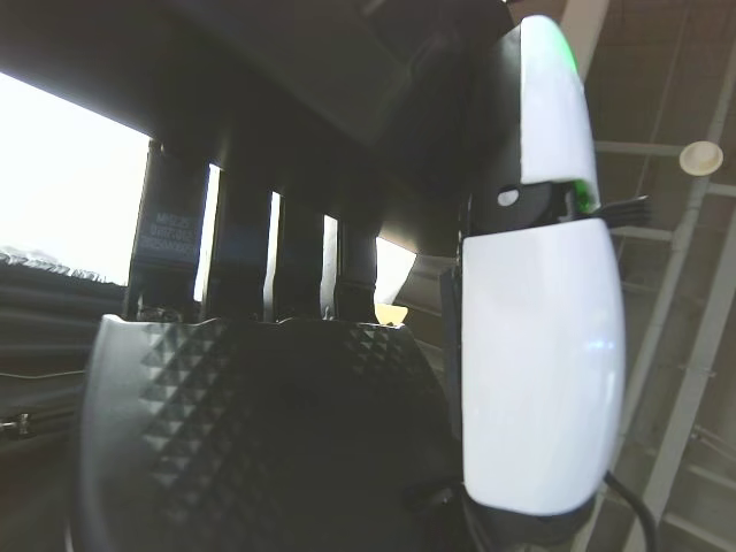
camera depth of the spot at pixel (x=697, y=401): 6.1 ft.
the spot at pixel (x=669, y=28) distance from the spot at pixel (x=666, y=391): 7.3 ft.
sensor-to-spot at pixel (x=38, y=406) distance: 1.4 ft.
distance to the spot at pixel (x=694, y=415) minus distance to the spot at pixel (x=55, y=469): 4.6 ft.
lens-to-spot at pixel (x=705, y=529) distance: 6.4 ft.
